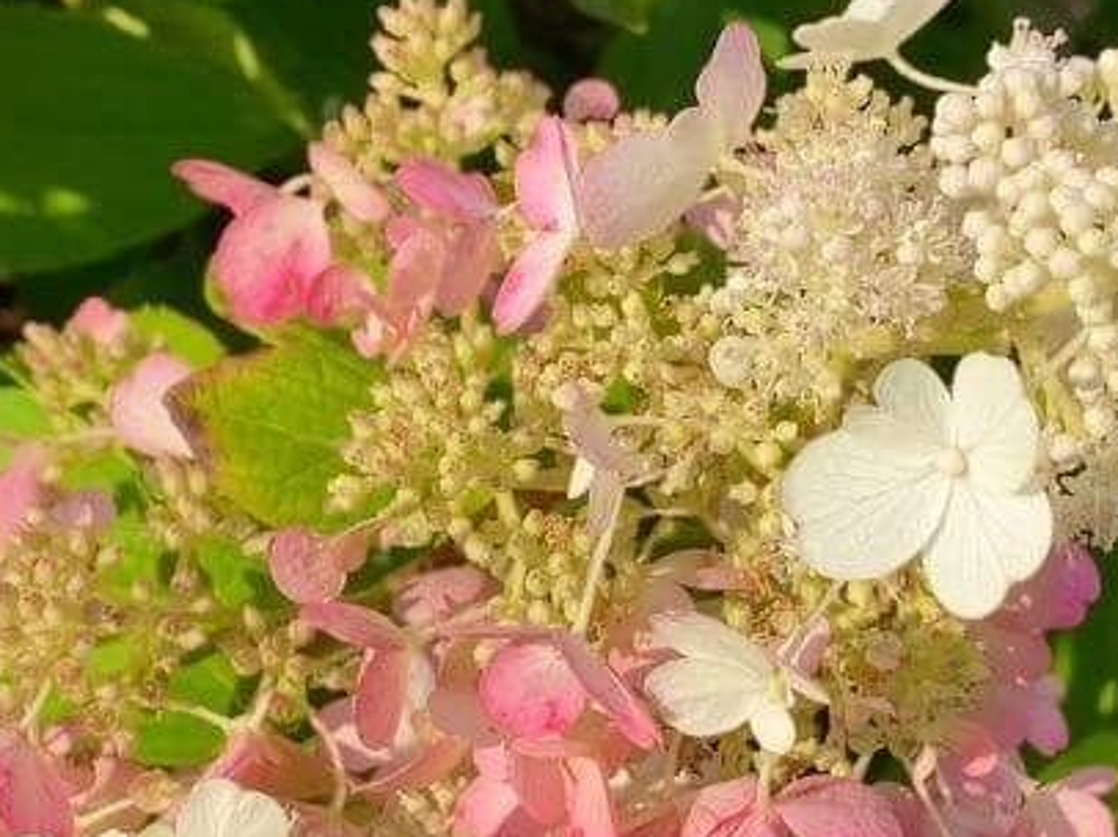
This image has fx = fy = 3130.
To fit around the white hydrangea flower located at (929, 485), the fingers should spread 1.2 in.
The estimated depth of the green leaf located at (6, 133) from the camera is 21.9 in.
